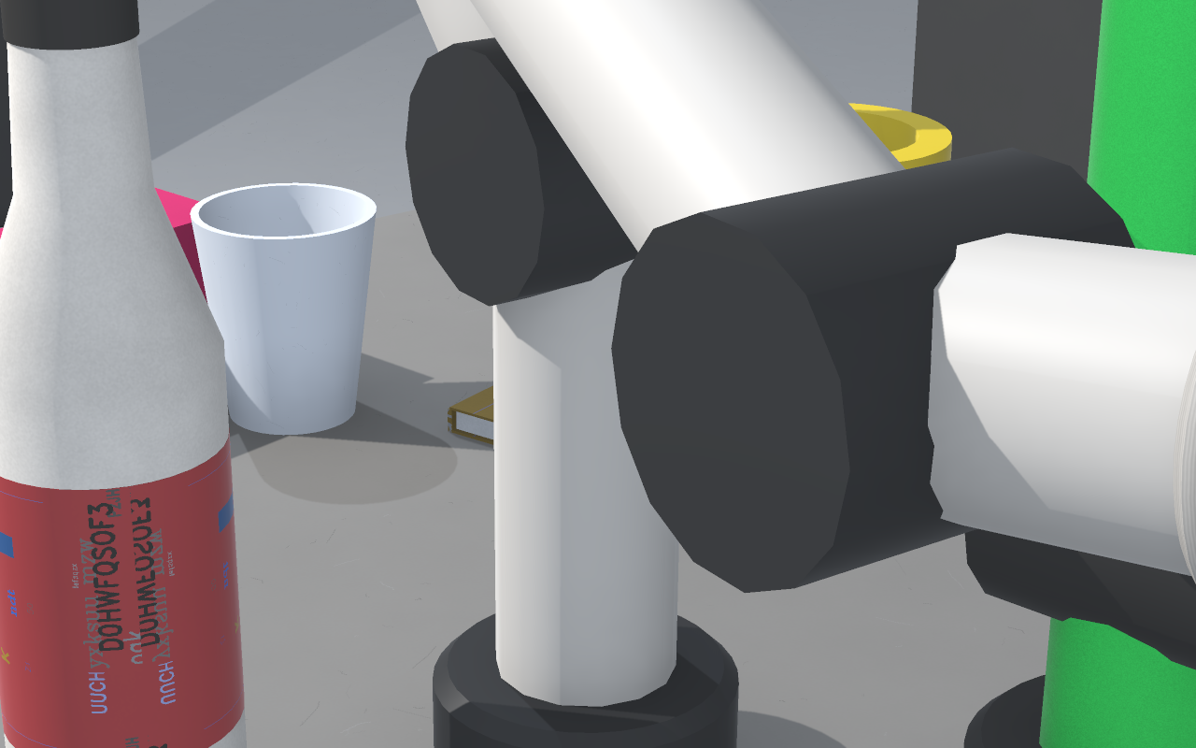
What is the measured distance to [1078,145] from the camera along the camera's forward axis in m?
1.216

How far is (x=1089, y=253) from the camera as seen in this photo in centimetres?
35.2

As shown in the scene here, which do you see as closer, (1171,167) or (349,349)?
(1171,167)

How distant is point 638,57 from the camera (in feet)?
1.404

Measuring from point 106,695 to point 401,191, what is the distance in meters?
3.384

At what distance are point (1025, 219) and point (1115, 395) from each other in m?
0.052

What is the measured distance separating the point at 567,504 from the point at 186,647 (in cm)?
10.0

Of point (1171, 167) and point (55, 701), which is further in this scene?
point (55, 701)

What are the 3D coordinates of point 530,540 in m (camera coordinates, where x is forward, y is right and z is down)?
(0.581, -0.017, 0.042)

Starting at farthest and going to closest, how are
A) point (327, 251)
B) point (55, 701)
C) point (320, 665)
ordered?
point (327, 251), point (320, 665), point (55, 701)

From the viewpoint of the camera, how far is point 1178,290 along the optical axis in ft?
1.097

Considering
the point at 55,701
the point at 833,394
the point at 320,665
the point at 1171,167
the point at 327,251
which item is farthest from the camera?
the point at 327,251

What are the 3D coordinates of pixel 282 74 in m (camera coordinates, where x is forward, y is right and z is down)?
(4.629, -0.638, -0.606)

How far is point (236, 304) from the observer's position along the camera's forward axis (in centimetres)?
82.2

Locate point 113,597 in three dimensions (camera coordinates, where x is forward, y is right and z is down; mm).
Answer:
(535, -113, 52)

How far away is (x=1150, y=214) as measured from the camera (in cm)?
50.4

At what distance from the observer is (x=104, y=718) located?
54.6cm

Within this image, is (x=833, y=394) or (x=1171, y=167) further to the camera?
(x=1171, y=167)

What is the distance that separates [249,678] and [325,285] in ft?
0.619

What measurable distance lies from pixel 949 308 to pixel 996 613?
1.249ft

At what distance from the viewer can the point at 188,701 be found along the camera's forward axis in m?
0.554

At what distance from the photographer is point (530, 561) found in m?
0.583

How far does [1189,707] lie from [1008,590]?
51 millimetres
